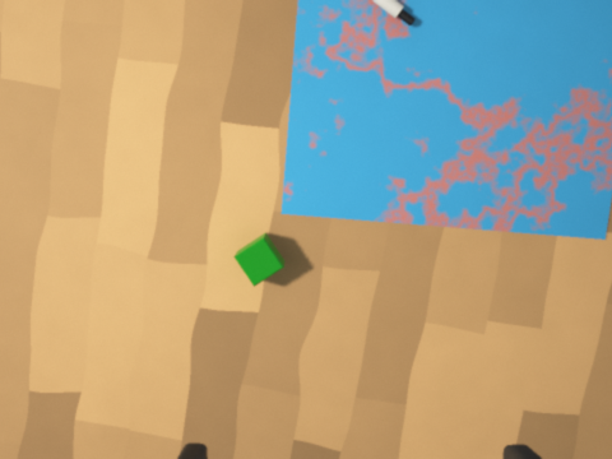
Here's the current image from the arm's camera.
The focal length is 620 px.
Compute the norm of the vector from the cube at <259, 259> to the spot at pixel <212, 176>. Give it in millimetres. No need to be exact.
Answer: roughly 67 mm
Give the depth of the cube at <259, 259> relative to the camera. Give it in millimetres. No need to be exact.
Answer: 401 mm.
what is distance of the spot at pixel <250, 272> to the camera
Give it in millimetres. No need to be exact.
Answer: The depth is 402 mm.
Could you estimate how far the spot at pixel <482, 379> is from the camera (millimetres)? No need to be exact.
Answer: Roughly 439 mm.
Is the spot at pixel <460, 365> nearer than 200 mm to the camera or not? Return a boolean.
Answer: False
